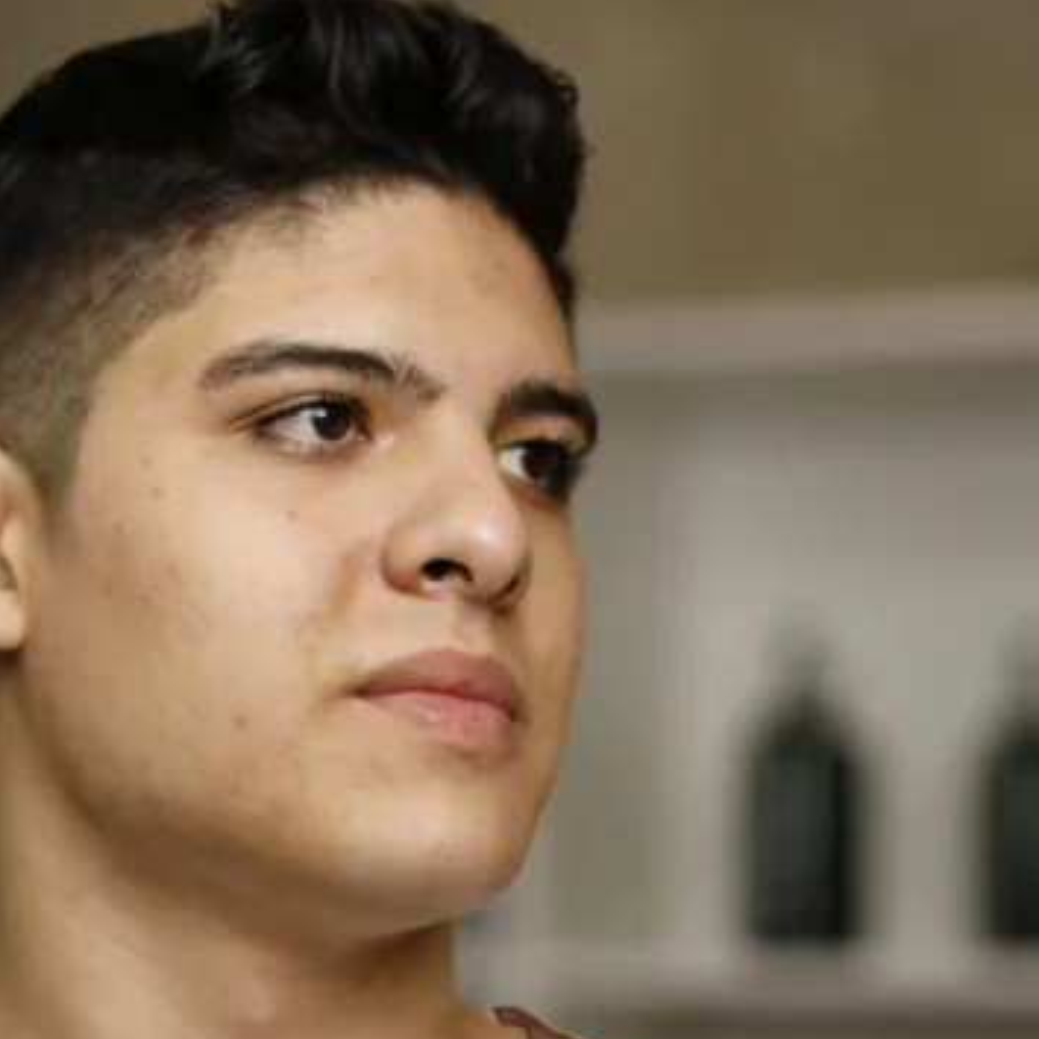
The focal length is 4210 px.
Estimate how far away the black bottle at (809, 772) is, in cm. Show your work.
Endpoints: (803, 633), (801, 948)
Physical size ≈ 28.9 cm
Size in pixels = √((803 - 801)² + (948 - 633)²) = 315 px
Depth = focal length · physical size / size in pixels = 4210 · 28.9 / 315 = 386.3 cm
